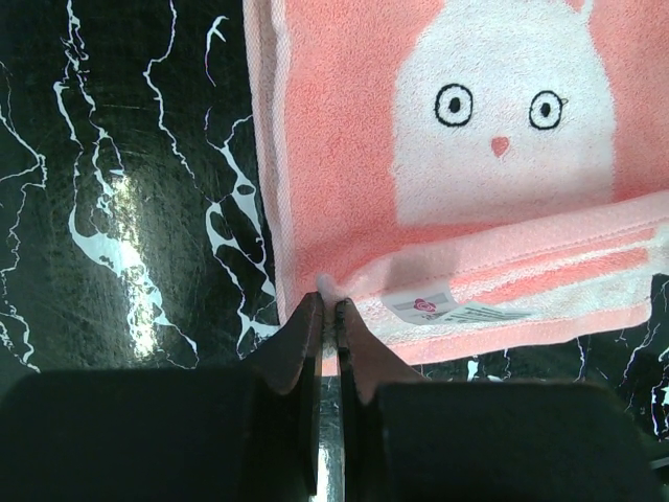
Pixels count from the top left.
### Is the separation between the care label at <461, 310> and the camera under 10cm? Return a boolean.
false

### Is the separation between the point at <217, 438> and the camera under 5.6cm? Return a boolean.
true

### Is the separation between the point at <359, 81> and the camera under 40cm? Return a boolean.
true

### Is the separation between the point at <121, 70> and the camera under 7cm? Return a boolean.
false

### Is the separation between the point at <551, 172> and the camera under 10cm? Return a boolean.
false

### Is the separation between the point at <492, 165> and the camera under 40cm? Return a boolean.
true

